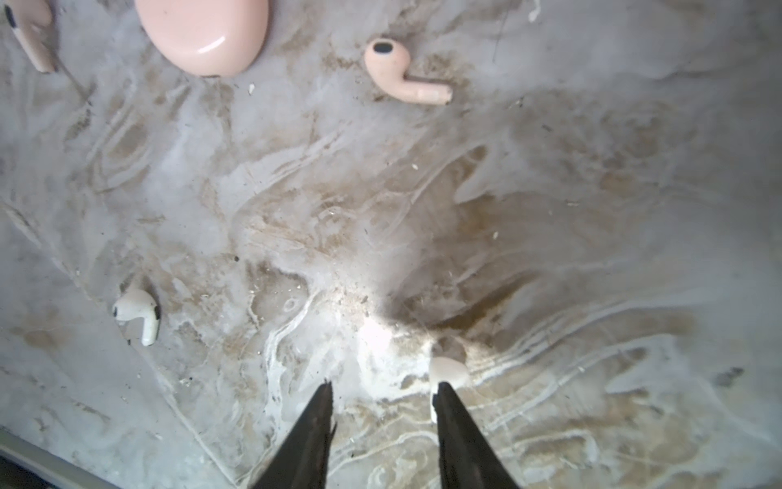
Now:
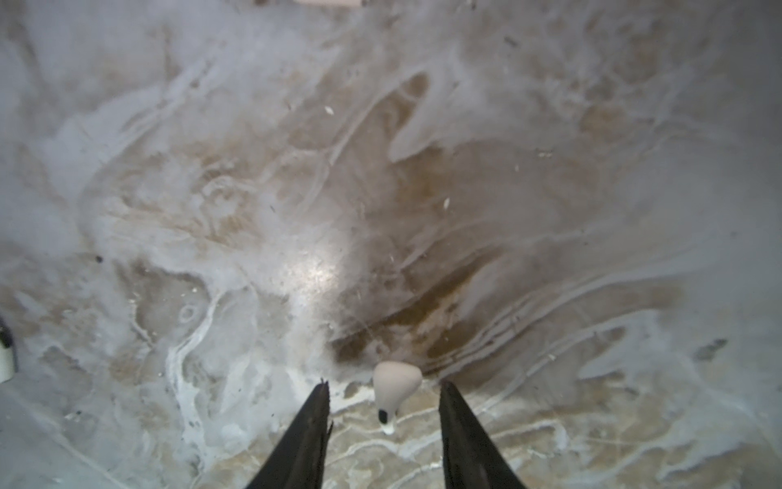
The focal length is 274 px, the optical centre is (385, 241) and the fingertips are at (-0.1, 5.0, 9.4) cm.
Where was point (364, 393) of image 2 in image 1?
[418, 385]
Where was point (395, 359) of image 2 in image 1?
[446, 358]
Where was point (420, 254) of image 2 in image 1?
[473, 272]
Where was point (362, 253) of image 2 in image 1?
[427, 268]
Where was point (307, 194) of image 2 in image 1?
[392, 222]
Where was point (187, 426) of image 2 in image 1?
[270, 399]
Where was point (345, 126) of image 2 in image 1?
[425, 177]
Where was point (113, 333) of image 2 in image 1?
[232, 315]
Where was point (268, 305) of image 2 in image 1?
[351, 303]
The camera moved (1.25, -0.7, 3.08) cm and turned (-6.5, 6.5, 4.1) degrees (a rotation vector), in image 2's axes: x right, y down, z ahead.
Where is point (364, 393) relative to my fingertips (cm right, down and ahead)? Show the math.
Same point in image 1: (418, 385)
Lens distortion: small
Without the rotation = (418, 385) rotated by (6.5, -6.5, -4.1) degrees = (394, 345)
Shift in y = 345 - 393 = -48 px
Pixels from centre = 345 - 241 = 104 px
Depth = (focal length · move down - pixels from centre · move ahead) / shift = (274 · (-0.7) - 104 · 3.08) / (-48) = (-191.8 - 320.32) / (-48) = -512.12 / (-48) = 10.7 cm
Right of the camera ≈ -0.8 cm
Down from the camera ≈ 5.5 cm
From the fingertips = (right, down, depth) - fingertips = (-0.8, 5.5, 10.7) - (-0.1, 5.0, 9.4) = (-0.7, 0.5, 1.3) cm
Would closing now pinch that exact spot? maybe
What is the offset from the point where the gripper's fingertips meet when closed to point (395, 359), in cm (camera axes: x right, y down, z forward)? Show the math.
Same point in image 1: (446, 358)
Lens distortion: small
Without the rotation = (446, 358) rotated by (6.5, -6.5, -4.1) degrees = (419, 318)
Shift in y = 318 - 359 = -41 px
Pixels from centre = 318 - 241 = 77 px
Depth = (focal length · move down - pixels from centre · move ahead) / shift = (274 · (-0.7) - 77 · 3.08) / (-41) = (-191.8 - 237.16) / (-41) = -428.96 / (-41) = 10.5 cm
Right of the camera ≈ 0.4 cm
Down from the camera ≈ 4.2 cm
From the fingertips = (right, down, depth) - fingertips = (0.4, 4.2, 10.5) - (-0.1, 5.0, 9.4) = (0.5, -0.8, 1.1) cm
Would closing now pinch that exact spot? maybe
